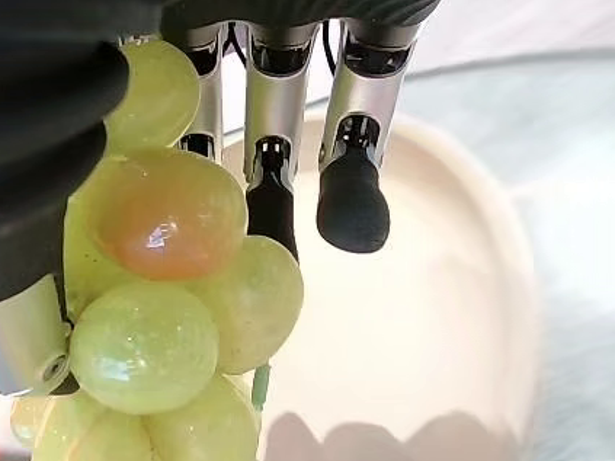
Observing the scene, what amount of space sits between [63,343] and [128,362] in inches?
0.50

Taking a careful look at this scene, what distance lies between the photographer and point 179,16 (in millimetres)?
96

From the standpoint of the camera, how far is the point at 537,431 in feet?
0.44

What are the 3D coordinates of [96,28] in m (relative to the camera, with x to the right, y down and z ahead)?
(-0.023, -0.023, 0.051)

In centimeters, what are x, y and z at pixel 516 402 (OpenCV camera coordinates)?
(5.4, 4.5, 12.7)

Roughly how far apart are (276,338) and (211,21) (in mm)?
69

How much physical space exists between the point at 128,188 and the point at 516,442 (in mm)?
115

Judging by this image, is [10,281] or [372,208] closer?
[10,281]

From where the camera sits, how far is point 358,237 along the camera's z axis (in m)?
0.12

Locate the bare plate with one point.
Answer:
(444,295)

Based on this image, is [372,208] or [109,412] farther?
[372,208]

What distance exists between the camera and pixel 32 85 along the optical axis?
1.80 inches

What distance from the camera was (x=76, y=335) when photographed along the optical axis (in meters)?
0.07

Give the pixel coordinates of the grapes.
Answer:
(169, 295)

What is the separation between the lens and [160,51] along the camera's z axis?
0.10 meters

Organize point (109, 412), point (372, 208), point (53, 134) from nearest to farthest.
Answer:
point (53, 134) → point (109, 412) → point (372, 208)

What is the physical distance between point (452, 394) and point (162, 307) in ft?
0.30

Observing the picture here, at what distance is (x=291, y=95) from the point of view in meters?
0.14

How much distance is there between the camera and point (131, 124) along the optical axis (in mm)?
94
